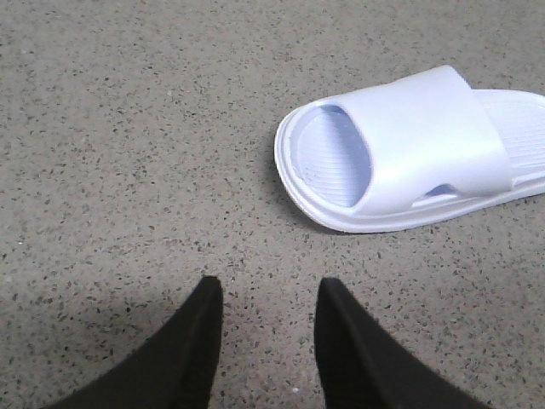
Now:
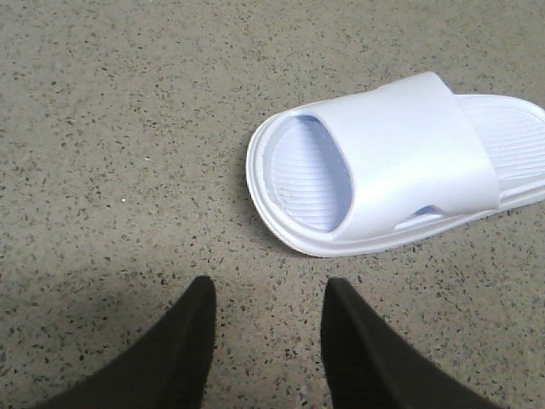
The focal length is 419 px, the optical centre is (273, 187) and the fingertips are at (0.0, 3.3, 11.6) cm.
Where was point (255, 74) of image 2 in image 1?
[283, 73]
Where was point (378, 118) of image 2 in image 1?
[397, 105]
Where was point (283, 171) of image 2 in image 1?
[308, 154]
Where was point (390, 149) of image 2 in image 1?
[407, 133]
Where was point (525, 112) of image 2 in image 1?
[542, 106]
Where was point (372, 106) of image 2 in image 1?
[392, 95]
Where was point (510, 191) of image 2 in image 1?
[524, 177]
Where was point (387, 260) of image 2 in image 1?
[405, 239]
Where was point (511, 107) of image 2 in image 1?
[528, 102]
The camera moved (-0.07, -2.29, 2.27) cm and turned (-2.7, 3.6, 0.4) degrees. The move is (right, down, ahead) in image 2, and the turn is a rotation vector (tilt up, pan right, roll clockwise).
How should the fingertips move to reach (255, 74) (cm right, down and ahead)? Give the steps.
In image 1: (283, 73)
Lens distortion: small
With the camera's turn undone = (283, 73) rotated by (2.7, -3.6, -0.4) degrees = (256, 51)
Shift in y = 51 - 74 = -23 px
Pixels from centre = 51 - 187 = -136 px
Depth = (focal length · move down - pixels from centre · move ahead) / shift = (419 · (-2.29) - (-136) · 2.27) / (-23) = (-959.51 - (-308.72)) / (-23) = -650.79 / (-23) = 28.3 cm
Right of the camera = (x - centre x) · depth / focal length = (255 - 273) · 28.3 / 419 = -1.2 cm
Down from the camera = (y - centre y) · depth / focal length = (74 - 187) · 28.3 / 419 = -7.6 cm
From the fingertips = (right, down, depth) - fingertips = (-1.2, -7.6, 28.3) - (0.0, 3.3, 11.6) = (-1.2, -10.9, 16.7) cm
Would the fingertips close on that exact spot? no
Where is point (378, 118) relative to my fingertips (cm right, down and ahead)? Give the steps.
In image 1: (397, 105)
Lens distortion: small
With the camera's turn undone = (397, 105) rotated by (2.7, -3.6, -0.4) degrees = (369, 85)
Shift in y = 85 - 118 = -33 px
Pixels from centre = 85 - 187 = -102 px
Depth = (focal length · move down - pixels from centre · move ahead) / shift = (419 · (-2.29) - (-102) · 2.27) / (-33) = (-959.51 - (-231.54)) / (-33) = -727.97 / (-33) = 22.1 cm
Right of the camera = (x - centre x) · depth / focal length = (378 - 273) · 22.1 / 419 = 5.5 cm
Down from the camera = (y - centre y) · depth / focal length = (118 - 187) · 22.1 / 419 = -3.6 cm
From the fingertips = (right, down, depth) - fingertips = (5.5, -3.6, 22.1) - (0.0, 3.3, 11.6) = (5.5, -6.9, 10.5) cm
Would the fingertips close on that exact spot? no
